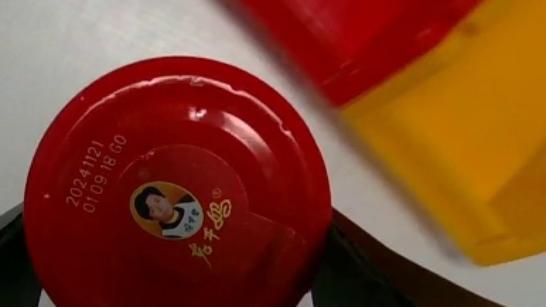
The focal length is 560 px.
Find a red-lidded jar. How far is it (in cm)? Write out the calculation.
Location: (178, 205)
Edges: (33, 165), (318, 253)
Apparent size = √((318 − 33)² + (253 − 165)²) = 298 px
Actual size ≈ 6.4 cm
Depth = focal length × actual size ÷ apparent size = 560 × 6.4 ÷ 298 = 12.0 cm
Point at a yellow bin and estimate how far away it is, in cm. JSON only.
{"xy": [518, 129], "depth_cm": 33.2}
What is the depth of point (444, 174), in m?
0.286
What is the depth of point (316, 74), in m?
0.293
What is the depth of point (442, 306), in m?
0.080
